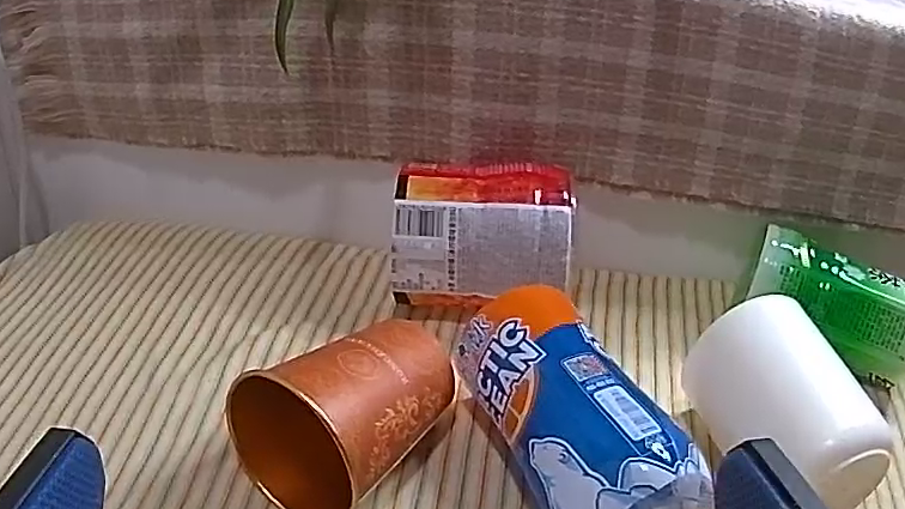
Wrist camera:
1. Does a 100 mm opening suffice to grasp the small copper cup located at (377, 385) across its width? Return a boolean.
true
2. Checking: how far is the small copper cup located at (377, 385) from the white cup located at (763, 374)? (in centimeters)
17 cm
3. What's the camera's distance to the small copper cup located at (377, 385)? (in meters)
0.29 m
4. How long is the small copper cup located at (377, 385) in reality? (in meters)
0.10 m
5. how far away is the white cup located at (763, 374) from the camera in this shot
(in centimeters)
30 cm
